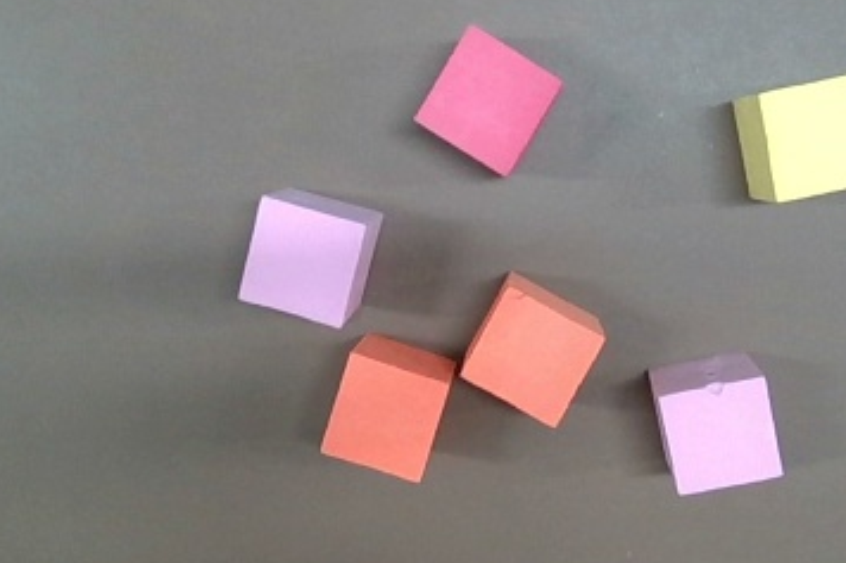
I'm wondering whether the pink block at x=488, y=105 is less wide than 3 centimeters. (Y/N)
N.

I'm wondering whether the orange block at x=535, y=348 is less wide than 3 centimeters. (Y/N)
N.

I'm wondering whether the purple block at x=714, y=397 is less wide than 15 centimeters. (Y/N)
Y.

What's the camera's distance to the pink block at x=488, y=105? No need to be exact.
49 centimeters.

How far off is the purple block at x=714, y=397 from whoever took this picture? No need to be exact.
51 centimeters.

